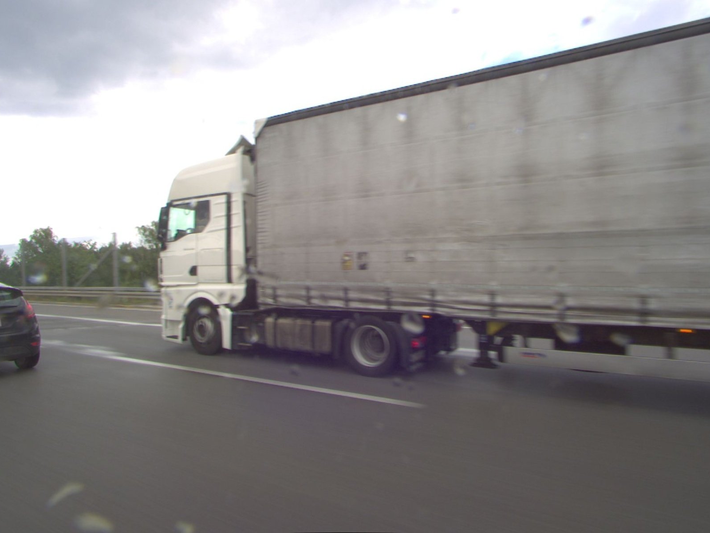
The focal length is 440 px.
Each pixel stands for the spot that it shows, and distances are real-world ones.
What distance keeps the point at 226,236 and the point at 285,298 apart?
1.63 meters

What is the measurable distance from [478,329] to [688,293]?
2.23 meters

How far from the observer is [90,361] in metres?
7.69

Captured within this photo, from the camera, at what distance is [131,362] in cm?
752

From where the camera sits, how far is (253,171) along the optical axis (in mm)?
7673

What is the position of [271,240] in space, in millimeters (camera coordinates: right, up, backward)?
(-1426, 420, -7388)

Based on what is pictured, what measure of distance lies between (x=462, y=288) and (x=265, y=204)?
3658 millimetres

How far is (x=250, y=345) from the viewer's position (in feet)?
24.9

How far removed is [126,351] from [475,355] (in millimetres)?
6836

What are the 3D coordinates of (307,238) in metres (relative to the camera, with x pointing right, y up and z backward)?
(-0.76, 0.43, -6.89)

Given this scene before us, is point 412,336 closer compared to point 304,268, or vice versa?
point 412,336

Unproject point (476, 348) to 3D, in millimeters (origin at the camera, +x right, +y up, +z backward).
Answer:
(1576, -1030, -5709)

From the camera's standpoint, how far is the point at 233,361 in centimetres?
757

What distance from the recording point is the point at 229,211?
7.66 meters

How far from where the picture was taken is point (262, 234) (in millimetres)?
7500

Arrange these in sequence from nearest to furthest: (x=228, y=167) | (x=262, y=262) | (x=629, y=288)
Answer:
(x=629, y=288) < (x=262, y=262) < (x=228, y=167)

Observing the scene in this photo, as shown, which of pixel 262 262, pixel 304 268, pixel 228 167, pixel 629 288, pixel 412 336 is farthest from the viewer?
pixel 228 167

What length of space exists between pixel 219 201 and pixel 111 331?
6401 millimetres

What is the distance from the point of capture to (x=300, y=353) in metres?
8.34

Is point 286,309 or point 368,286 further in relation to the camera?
point 286,309

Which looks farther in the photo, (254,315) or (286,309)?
(286,309)

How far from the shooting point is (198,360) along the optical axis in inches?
302

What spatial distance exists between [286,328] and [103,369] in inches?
118
